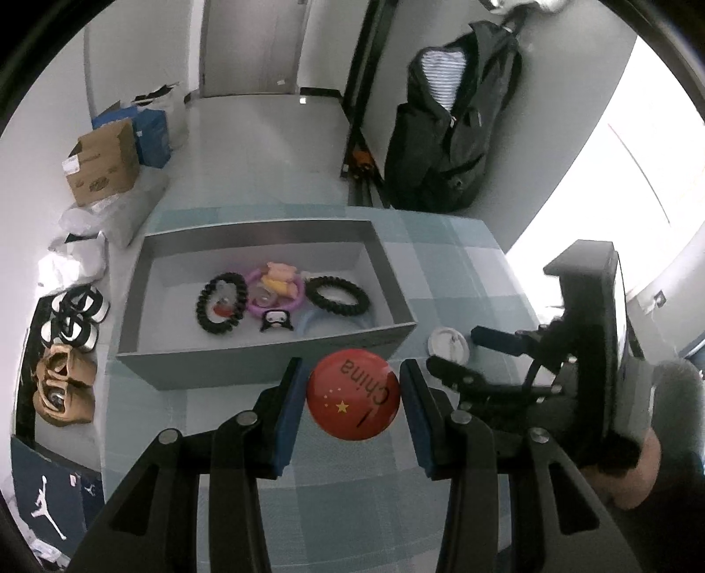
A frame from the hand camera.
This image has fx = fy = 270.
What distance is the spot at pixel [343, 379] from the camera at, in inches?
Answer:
around 4.3 inches
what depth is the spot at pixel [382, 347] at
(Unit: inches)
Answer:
around 6.8 inches
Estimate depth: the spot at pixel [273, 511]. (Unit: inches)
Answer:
around 5.0 inches
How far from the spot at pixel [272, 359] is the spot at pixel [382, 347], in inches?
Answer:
around 2.8 inches
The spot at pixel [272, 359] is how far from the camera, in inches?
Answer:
around 5.7 inches
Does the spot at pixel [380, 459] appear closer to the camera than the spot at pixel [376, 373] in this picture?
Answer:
nope
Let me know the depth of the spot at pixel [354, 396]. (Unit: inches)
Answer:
around 4.1 inches
